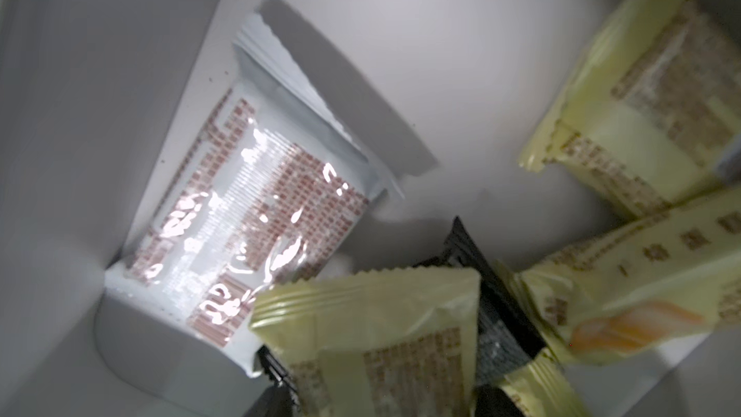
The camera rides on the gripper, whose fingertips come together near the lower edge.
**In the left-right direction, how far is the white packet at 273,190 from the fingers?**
28 mm to the left

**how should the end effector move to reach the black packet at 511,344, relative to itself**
34 mm to the right, 13 mm up and 8 mm forward

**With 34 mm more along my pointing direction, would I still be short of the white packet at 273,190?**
no

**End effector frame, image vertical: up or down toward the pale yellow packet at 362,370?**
up

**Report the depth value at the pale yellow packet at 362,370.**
78 mm

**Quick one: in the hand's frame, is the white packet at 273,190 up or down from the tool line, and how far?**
54 mm up

